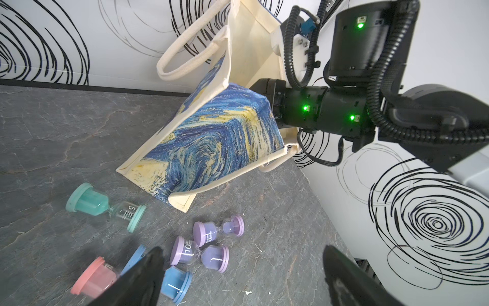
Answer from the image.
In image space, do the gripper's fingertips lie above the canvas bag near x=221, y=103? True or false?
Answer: false
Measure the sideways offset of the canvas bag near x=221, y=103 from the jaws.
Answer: 1.0 in to the left
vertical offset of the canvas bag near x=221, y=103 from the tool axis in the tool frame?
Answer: 1.9 in up
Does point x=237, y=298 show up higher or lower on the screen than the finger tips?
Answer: lower
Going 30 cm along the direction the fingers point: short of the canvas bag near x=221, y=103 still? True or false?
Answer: false
